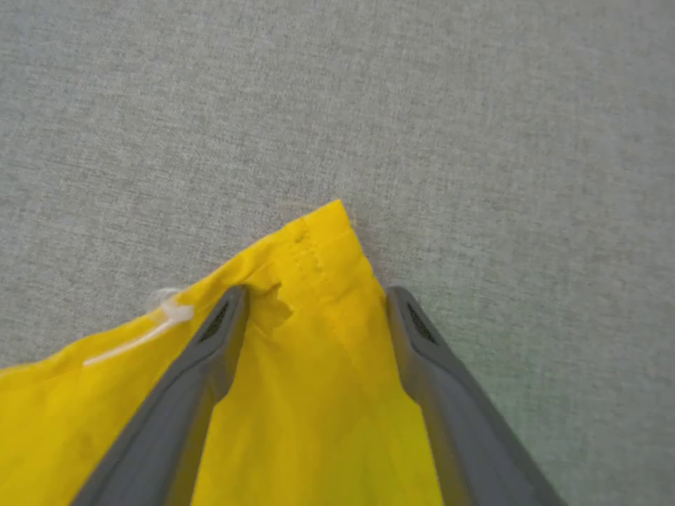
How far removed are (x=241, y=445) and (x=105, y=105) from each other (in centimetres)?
11.7

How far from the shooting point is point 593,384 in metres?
0.109

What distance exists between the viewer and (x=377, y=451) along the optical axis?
10.3cm

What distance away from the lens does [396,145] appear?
11.6 centimetres

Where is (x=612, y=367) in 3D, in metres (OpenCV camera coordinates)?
(0.085, 0.036, 0.110)

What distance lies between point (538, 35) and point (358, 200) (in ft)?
0.321

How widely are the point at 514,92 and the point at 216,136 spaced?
0.345 ft

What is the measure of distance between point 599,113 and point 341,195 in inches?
3.93

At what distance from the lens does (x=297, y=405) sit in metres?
0.101

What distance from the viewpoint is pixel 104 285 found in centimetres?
9.9

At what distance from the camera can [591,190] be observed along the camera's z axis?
120 mm

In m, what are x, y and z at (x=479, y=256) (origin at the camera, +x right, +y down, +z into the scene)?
(0.044, 0.001, 0.112)

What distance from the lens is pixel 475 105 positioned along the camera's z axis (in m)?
0.123

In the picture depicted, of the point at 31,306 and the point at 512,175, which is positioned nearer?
the point at 31,306

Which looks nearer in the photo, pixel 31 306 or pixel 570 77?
pixel 31 306

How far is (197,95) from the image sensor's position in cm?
11.4

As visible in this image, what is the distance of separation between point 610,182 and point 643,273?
32mm

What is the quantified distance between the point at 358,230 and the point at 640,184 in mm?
101

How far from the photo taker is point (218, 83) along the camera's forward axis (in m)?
0.116

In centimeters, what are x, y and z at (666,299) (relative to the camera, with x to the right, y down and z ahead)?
(10.8, 1.5, 11.6)

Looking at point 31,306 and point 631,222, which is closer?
point 31,306
